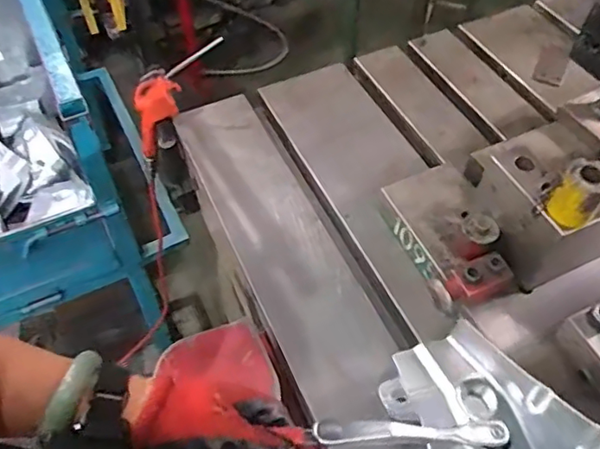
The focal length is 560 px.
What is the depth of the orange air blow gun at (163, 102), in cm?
78.7
